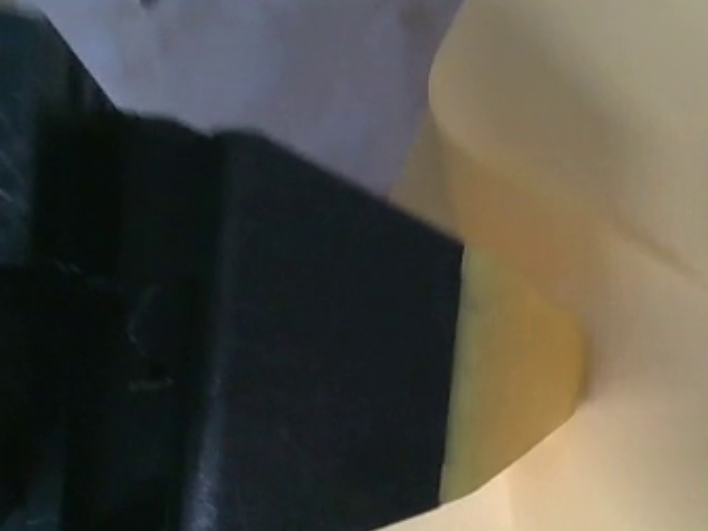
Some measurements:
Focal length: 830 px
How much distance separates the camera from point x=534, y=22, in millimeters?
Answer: 147 millimeters
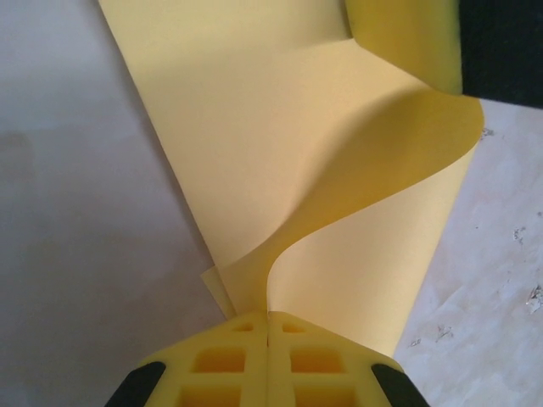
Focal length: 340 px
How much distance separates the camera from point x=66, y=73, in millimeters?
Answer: 70 millimeters
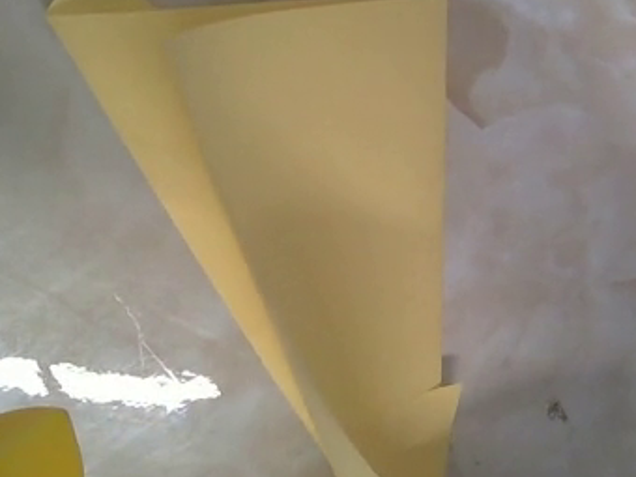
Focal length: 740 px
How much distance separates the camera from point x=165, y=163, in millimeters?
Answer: 146 millimeters
